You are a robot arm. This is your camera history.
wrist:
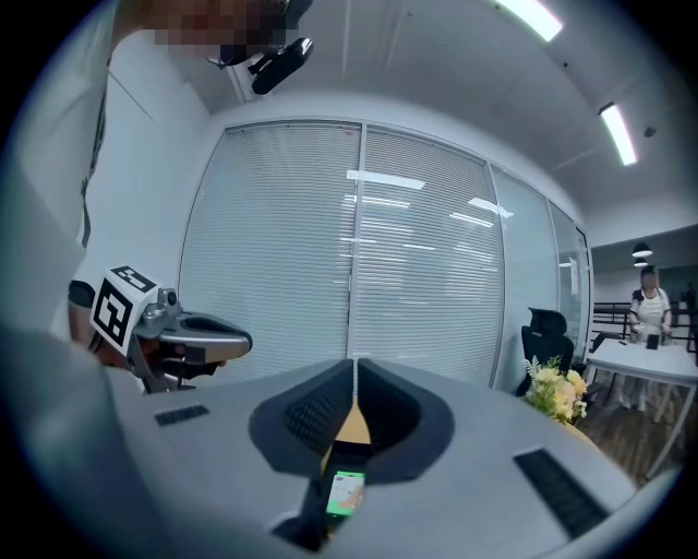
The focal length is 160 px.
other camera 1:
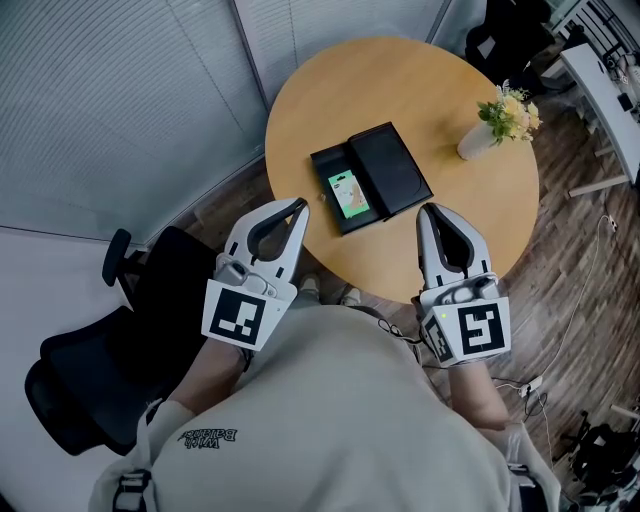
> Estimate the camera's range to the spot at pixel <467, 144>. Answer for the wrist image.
101.1 centimetres
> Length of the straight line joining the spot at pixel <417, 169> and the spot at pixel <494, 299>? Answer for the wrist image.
104.7 centimetres
